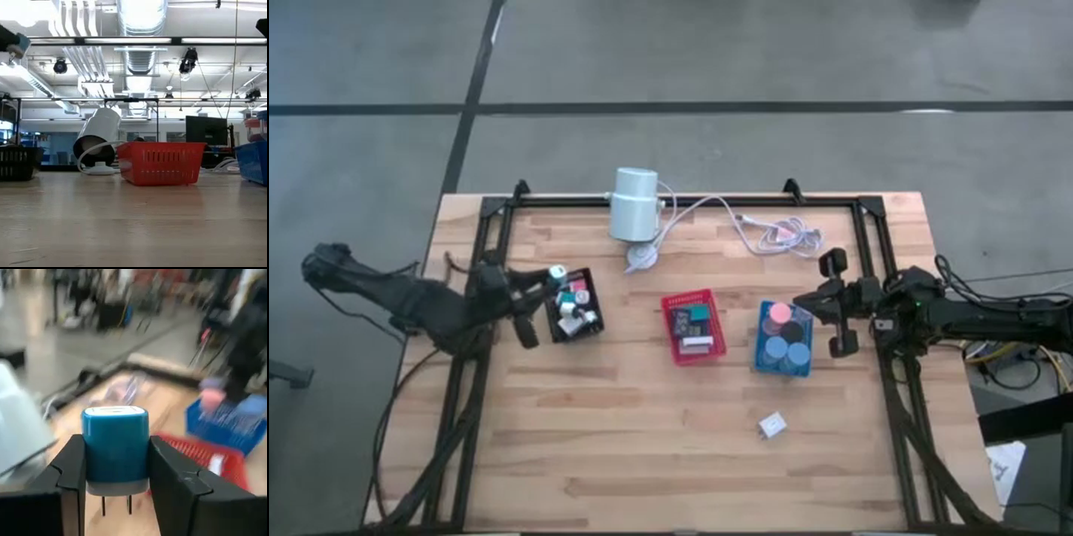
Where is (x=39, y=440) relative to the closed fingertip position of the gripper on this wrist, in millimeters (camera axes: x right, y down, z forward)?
(-129, 33, 214)

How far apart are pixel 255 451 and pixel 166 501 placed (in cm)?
51.9

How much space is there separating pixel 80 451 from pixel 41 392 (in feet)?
7.819

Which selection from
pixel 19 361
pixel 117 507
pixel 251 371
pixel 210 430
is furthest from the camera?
pixel 19 361

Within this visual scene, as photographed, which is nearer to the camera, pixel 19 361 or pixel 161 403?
pixel 161 403

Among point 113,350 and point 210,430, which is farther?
point 113,350

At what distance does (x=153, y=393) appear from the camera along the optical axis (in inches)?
28.19

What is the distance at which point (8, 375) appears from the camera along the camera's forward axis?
13.03 inches

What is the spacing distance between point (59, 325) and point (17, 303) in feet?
5.066

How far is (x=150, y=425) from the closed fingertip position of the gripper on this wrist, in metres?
0.463

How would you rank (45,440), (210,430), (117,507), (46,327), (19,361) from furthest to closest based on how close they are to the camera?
(46,327)
(19,361)
(210,430)
(117,507)
(45,440)

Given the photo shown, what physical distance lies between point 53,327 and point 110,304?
116.5cm

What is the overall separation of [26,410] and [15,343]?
3593 millimetres

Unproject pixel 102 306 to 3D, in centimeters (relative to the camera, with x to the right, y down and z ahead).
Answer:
(-52.5, -161.3, 400.7)

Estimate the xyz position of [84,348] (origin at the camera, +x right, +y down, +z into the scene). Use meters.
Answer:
(-0.728, -0.799, 3.516)

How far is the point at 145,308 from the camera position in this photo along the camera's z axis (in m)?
4.993

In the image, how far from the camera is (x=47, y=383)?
2459 millimetres

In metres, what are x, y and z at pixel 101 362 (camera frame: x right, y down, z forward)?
(-0.427, -0.517, 3.111)

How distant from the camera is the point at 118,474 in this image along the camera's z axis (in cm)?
9.3

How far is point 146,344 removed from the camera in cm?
396.1

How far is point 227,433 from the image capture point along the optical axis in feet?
1.610

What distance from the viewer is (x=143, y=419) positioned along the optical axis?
0.095m

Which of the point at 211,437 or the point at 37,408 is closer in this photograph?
the point at 37,408

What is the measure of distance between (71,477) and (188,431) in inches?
19.49

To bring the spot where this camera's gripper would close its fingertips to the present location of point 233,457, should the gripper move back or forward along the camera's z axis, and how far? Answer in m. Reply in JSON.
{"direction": "forward", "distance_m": 0.316}

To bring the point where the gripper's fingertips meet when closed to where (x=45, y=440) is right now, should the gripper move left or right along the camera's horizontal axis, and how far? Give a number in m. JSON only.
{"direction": "left", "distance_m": 0.122}

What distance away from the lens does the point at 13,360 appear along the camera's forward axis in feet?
8.717
